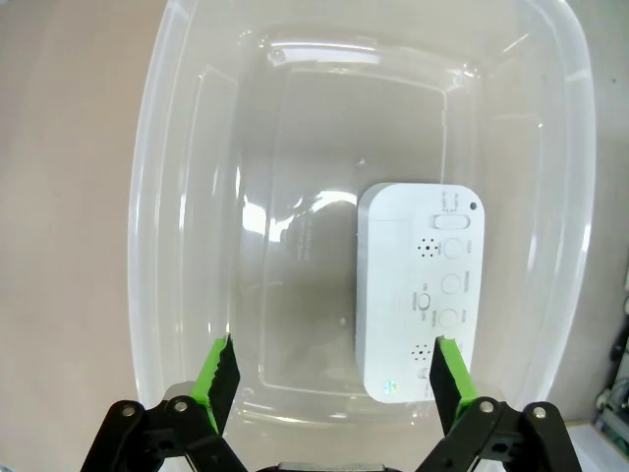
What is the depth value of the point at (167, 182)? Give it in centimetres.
23.6 cm
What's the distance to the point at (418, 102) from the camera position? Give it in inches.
8.9 in
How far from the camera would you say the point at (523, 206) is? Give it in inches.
9.3 in
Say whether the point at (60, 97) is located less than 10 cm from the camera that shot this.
no
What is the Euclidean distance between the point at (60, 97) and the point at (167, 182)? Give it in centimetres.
13.4 cm
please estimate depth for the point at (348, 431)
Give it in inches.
10.4 in
